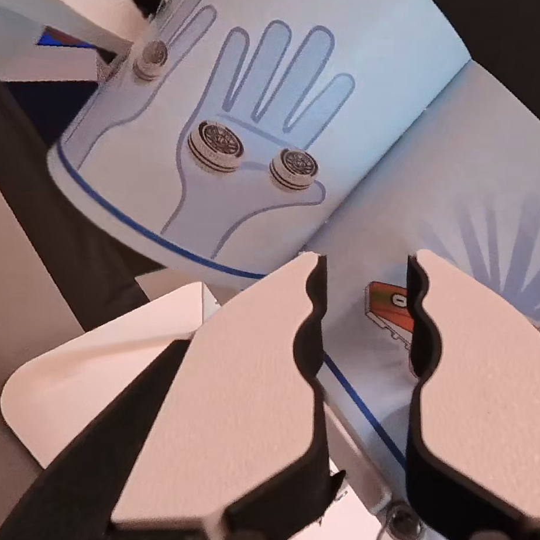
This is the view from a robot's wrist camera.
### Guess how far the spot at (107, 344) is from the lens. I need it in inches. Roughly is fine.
~13in

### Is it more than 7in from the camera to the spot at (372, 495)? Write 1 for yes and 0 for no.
0

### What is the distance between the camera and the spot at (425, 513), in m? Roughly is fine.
~0.07m

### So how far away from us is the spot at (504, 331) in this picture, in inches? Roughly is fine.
~3in

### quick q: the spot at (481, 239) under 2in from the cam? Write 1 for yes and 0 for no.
0

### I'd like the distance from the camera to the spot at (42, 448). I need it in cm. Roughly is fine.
~29cm

